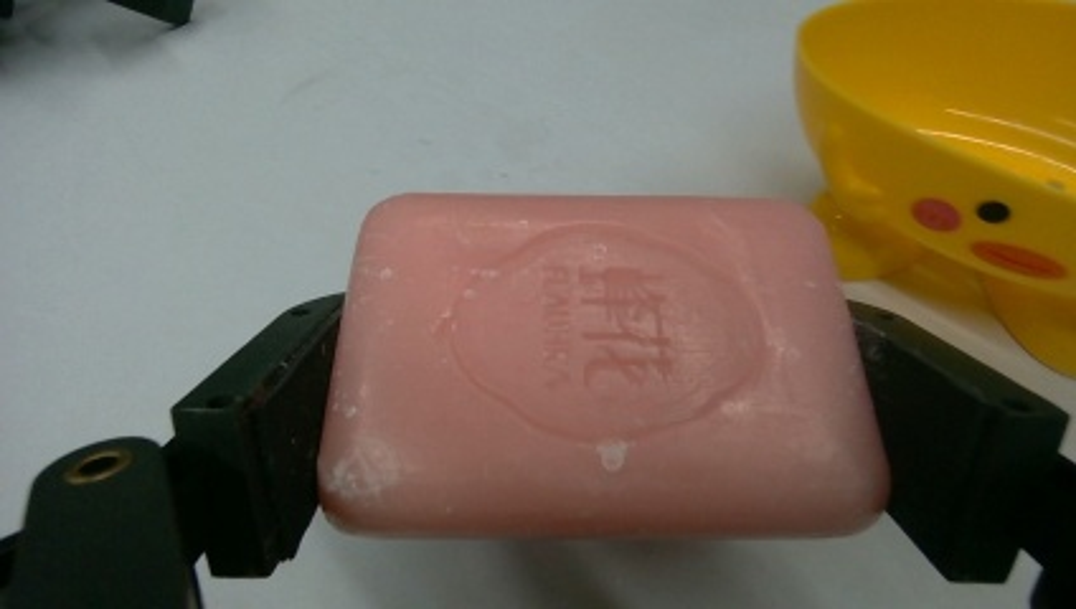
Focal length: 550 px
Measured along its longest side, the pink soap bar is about 7 centimeters.
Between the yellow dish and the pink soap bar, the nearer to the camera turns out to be the pink soap bar.
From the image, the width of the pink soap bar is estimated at 5 centimeters.
